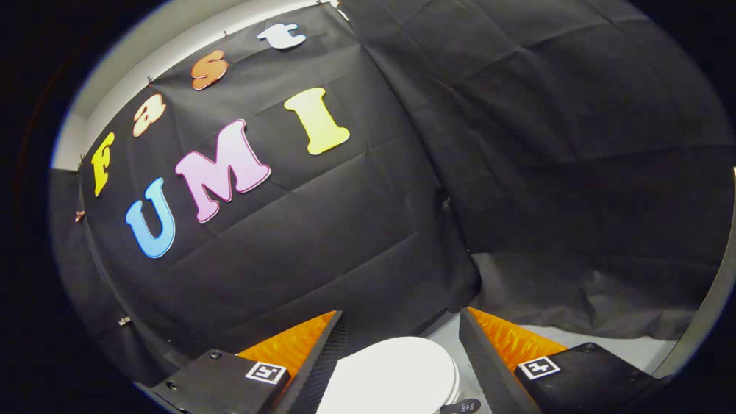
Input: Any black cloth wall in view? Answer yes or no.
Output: Yes.
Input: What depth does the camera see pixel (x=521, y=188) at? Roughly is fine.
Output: Around 24 inches.
